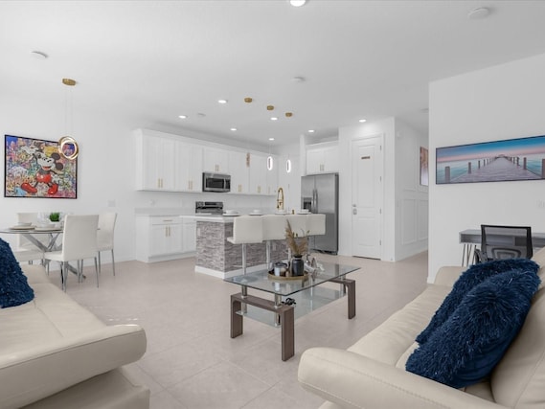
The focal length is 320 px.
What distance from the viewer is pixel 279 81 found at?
4256mm

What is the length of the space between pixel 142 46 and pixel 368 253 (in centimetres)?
522

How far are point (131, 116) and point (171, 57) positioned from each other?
9.01 ft

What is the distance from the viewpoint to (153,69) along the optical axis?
3826 millimetres

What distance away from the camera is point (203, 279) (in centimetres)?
454

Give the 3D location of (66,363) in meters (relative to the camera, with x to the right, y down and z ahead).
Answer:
(-0.65, 0.50, 0.99)

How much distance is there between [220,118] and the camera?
5.99 metres

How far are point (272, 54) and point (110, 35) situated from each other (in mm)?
1642

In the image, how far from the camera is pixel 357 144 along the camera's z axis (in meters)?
6.52

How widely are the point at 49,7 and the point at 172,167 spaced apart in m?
3.77

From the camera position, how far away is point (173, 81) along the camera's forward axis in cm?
423

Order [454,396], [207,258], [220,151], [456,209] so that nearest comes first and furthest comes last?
1. [454,396]
2. [456,209]
3. [207,258]
4. [220,151]

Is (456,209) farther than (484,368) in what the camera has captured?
Yes

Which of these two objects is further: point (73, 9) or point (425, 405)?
point (73, 9)

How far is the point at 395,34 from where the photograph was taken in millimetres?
3101

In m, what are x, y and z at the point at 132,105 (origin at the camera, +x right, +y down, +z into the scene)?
(-2.32, -1.64, 5.20)

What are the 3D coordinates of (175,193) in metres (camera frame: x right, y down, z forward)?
(-2.06, -0.24, 6.66)

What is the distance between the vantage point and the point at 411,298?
3.62m

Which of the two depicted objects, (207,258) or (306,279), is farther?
(207,258)

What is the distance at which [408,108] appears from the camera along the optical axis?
545 centimetres

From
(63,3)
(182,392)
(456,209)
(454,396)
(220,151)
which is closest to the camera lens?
(454,396)

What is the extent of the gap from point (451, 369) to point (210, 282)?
12.3 feet

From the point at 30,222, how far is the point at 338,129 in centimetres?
579
